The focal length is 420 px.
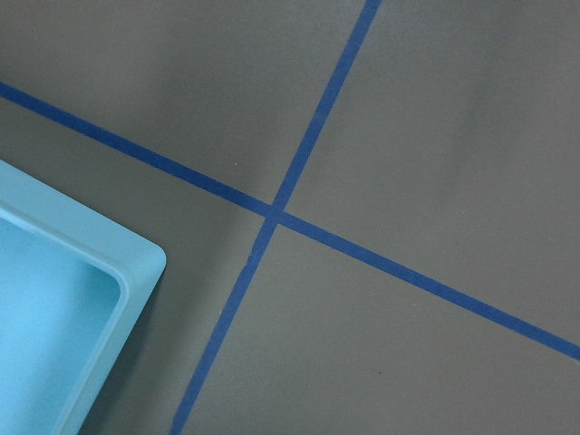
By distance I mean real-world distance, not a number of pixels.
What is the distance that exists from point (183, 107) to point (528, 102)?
10.16 inches

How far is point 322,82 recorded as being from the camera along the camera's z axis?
0.31m

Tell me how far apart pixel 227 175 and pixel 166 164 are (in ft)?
0.15

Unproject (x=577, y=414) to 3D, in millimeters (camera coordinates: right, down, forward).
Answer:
(227, 157, 328)

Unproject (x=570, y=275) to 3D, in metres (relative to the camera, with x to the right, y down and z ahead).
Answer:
(0.215, 0.046, 0.320)

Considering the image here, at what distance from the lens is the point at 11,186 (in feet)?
0.88

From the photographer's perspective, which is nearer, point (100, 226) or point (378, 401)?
point (100, 226)

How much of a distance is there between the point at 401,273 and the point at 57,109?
29.0cm

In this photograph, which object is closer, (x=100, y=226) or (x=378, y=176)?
(x=100, y=226)

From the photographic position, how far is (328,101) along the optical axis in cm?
31.3

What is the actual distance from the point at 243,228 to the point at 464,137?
0.18 meters

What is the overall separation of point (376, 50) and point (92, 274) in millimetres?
273

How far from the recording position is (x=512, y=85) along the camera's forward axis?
0.31 meters

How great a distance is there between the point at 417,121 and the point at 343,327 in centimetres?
16.7

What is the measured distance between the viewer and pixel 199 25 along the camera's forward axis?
310 millimetres

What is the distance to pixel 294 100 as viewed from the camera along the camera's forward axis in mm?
313

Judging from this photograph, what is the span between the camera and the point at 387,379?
1.073 ft

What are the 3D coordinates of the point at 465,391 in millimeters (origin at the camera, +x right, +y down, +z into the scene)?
(137, 138, 327)

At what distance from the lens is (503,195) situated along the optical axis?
31.6cm

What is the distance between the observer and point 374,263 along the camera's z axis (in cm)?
32.1

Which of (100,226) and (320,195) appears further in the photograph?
(320,195)
